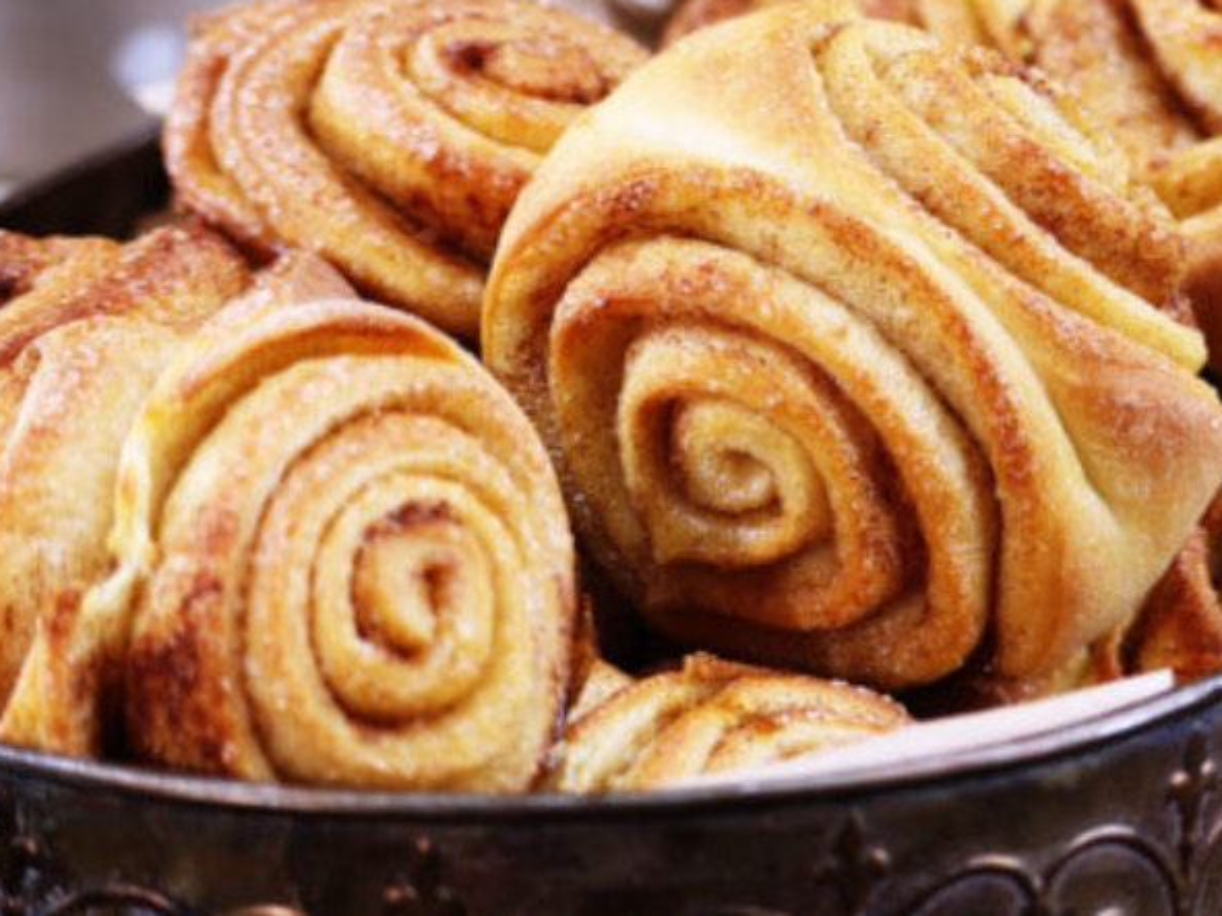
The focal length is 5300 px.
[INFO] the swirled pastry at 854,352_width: 8.1 cm.
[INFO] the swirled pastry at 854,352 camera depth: 57.5 cm.
